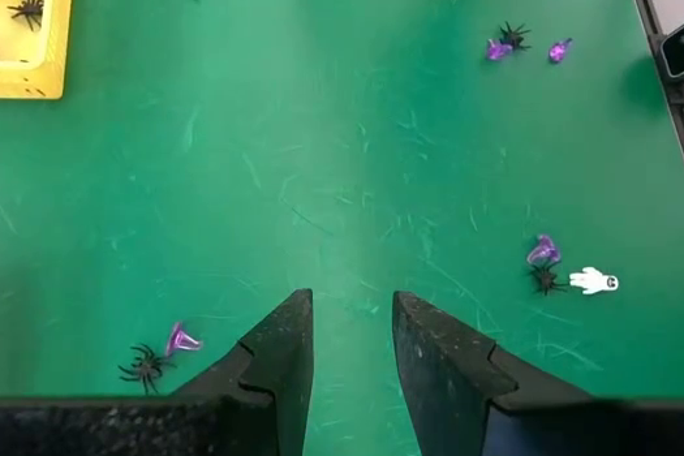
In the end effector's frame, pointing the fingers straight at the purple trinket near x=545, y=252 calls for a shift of 171 millimeters to the right and 72 millimeters down.
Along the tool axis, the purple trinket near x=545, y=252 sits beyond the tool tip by 213 millimeters.
